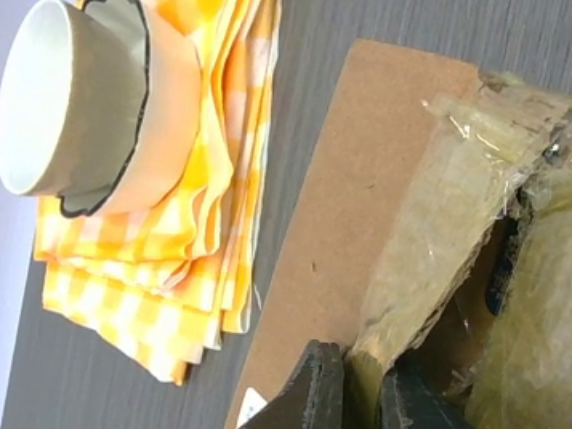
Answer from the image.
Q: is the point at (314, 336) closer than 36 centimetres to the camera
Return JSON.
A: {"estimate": true}
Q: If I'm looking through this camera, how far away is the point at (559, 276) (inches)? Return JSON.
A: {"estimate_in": 4.1}
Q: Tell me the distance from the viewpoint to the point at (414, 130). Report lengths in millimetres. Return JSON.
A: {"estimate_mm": 137}
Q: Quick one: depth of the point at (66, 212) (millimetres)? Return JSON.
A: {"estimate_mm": 413}
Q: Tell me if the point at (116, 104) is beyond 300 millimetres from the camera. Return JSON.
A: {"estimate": true}
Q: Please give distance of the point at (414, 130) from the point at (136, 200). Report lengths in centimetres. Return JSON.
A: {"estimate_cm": 28.3}
